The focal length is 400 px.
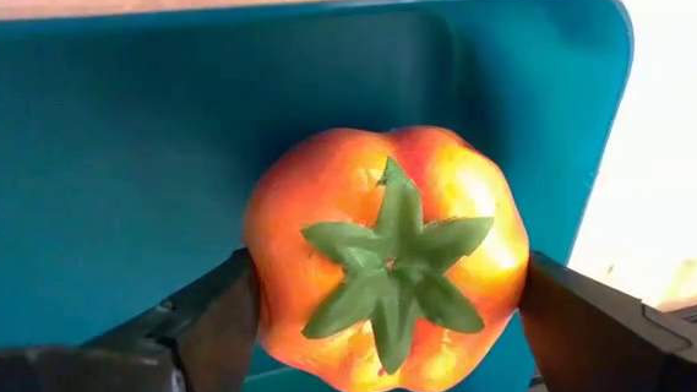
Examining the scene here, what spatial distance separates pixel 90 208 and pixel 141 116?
40 mm

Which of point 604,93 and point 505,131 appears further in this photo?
point 505,131

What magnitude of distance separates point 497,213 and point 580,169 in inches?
1.53

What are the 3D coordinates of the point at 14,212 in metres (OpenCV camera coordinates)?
(-0.114, 0.006, 0.135)

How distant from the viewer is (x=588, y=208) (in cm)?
20.5

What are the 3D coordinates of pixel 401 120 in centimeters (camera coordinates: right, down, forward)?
(2.0, -2.9, 15.3)

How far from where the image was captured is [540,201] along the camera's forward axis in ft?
0.42

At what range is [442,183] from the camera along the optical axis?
0.298 feet

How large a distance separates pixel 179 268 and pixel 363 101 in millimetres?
100

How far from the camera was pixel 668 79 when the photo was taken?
0.18 m

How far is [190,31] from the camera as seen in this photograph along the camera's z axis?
12.3cm

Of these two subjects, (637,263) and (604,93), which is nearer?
(604,93)

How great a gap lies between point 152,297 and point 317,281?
109 mm

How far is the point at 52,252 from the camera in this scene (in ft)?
0.48

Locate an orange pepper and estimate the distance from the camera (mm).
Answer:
(387, 259), 89 mm

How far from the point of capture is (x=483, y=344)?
0.313ft

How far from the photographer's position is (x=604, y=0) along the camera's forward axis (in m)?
0.09

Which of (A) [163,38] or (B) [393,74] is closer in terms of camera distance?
(A) [163,38]
